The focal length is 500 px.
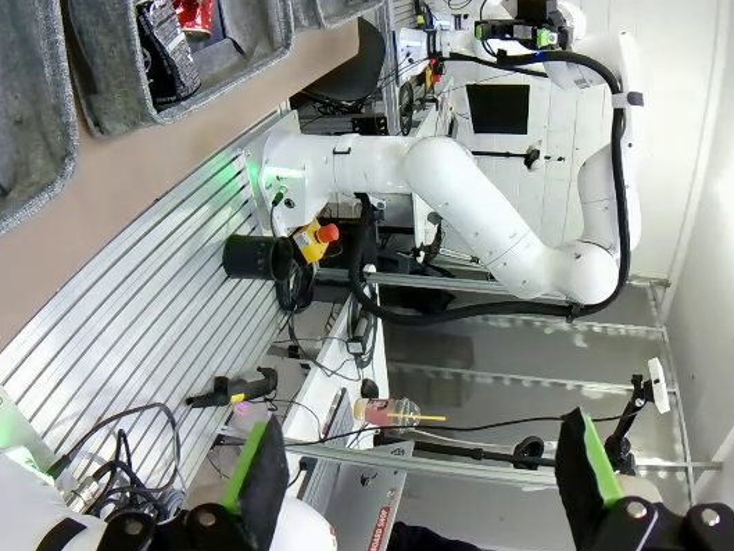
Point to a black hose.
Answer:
(618, 129)

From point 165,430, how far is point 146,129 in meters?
0.477

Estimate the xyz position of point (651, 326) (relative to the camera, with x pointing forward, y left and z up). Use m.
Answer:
(3.352, -2.136, -0.372)

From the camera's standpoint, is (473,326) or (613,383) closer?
(613,383)

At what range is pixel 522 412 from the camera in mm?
3048

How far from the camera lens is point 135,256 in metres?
0.649

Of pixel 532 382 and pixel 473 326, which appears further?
pixel 473 326

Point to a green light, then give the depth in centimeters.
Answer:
[242, 178], 89.7 centimeters

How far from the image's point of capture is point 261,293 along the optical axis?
1.020 metres

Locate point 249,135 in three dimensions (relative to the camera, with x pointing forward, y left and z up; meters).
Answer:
(0.905, 0.223, 0.264)

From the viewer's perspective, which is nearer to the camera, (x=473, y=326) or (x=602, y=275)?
(x=602, y=275)

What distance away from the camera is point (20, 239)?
325mm

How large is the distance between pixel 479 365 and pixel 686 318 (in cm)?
154.8

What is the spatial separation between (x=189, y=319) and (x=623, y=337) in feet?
11.093

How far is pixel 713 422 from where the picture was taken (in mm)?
2345

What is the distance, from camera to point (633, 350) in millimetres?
3226

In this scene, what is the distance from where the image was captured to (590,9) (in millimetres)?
2759

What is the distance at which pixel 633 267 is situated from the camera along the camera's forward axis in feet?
11.828

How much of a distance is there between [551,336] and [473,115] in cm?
174.3
